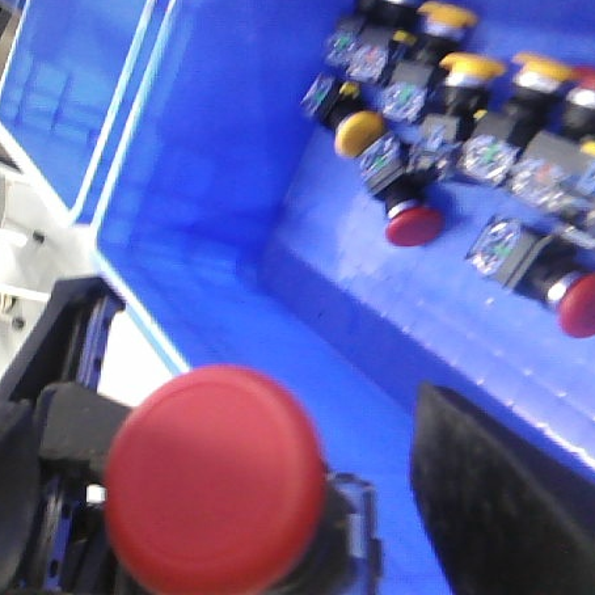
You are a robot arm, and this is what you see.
Question: How much reach is still needed along the approach axis to get level with the box near (228, 163)? Tell me briefly.
Answer: The approach-axis offset between the TCP and the box near (228, 163) is 0.419 metres.

Question: The box near (228, 163) sideways from the fingers: how far? Tell me briefly.
Answer: The lateral offset of the box near (228, 163) from the gripper fingertips is 0.012 metres right.

